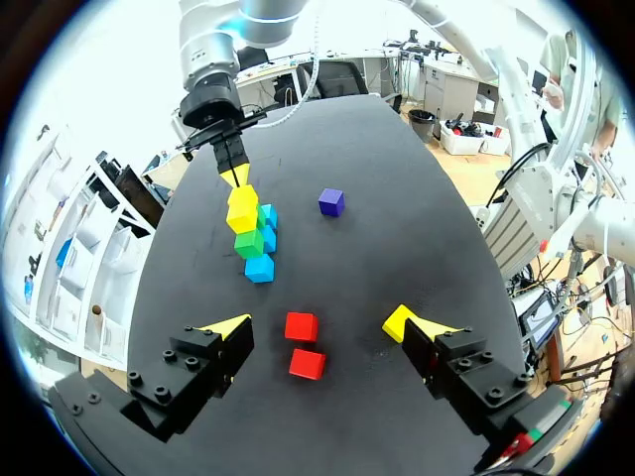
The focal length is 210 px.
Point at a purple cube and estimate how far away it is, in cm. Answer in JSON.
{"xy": [331, 198], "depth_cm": 31.3}
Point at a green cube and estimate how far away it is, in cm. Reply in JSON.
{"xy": [250, 243], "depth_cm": 25.1}
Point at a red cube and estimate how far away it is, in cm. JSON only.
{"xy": [308, 364], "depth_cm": 19.2}
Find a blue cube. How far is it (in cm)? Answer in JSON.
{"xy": [259, 268], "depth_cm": 26.5}
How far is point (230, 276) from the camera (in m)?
0.30
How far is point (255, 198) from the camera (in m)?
0.28
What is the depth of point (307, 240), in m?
0.32
